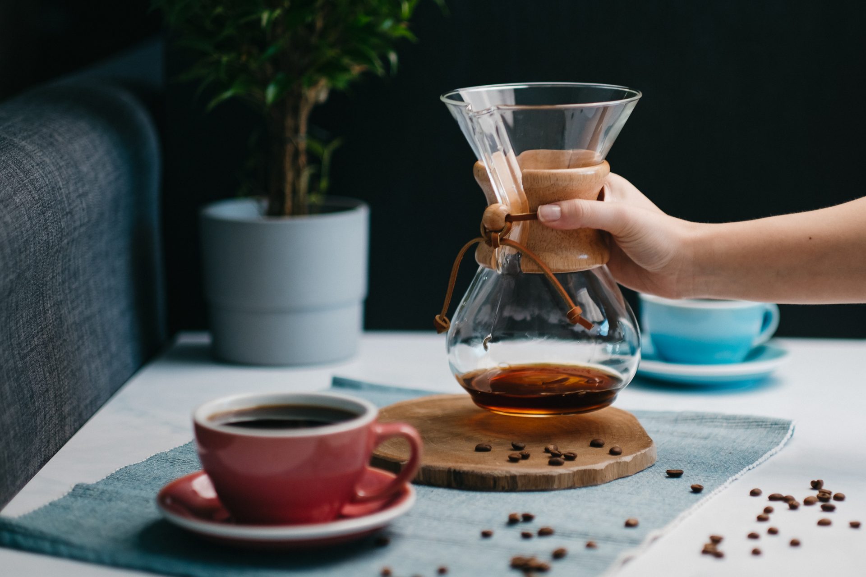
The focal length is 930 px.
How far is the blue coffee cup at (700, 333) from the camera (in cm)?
114.6
